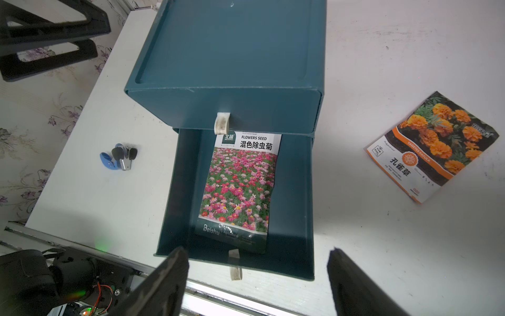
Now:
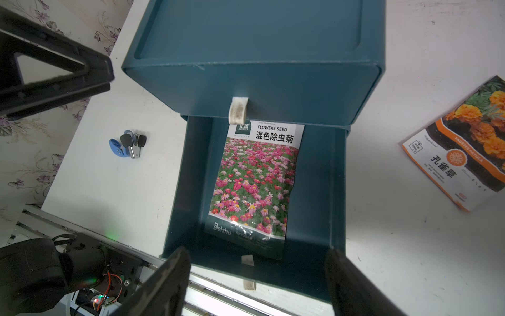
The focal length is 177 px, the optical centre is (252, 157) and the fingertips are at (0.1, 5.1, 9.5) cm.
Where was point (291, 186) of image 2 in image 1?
[271, 187]
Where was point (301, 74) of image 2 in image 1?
[267, 95]
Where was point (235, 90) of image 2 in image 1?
[219, 107]
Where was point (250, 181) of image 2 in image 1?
[236, 185]
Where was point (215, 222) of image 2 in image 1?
[204, 224]
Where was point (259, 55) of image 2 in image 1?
[235, 81]
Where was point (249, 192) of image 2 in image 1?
[235, 194]
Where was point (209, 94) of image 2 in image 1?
[197, 110]
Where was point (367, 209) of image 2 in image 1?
[339, 206]
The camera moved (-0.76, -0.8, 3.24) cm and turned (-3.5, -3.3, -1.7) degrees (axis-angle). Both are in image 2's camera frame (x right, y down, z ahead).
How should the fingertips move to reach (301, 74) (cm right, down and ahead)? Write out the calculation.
Same point in image 1: (267, 95)
Lens distortion: small
With the camera's turn undone = (267, 95) rotated by (3.5, 3.3, 1.7) degrees = (280, 83)
Parallax in x = 280 - 301 = -21 px
Pixels from centre = 280 - 252 = 28 px
Depth = (focal length * move right - pixels from centre * move ahead) / parallax = (177 * (-0.76) - 28 * 3.24) / (-21) = (-134.52 - 90.72) / (-21) = -225.24 / (-21) = 10.7 cm
Right of the camera ≈ 3.0 cm
Down from the camera ≈ -4.7 cm
Offset = (right, down, depth) - fingertips = (3.0, -4.7, 10.7) - (0.1, 5.1, 9.5) = (2.9, -9.8, 1.2) cm
Is that point where the fingertips would close? no
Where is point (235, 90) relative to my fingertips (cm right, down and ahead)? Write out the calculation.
Same point in image 1: (219, 107)
Lens distortion: small
With the camera's turn undone = (219, 107) rotated by (3.5, 3.3, 1.7) degrees = (231, 95)
Parallax in y = 95 - 90 = 5 px, too small to triangulate
Estimated depth ≈ 14.1 cm
Right of the camera ≈ -1.4 cm
Down from the camera ≈ -4.9 cm
Offset = (right, down, depth) - fingertips = (-1.4, -4.9, 14.1) - (0.1, 5.1, 9.5) = (-1.5, -10.0, 4.6) cm
Is that point where the fingertips would close? no
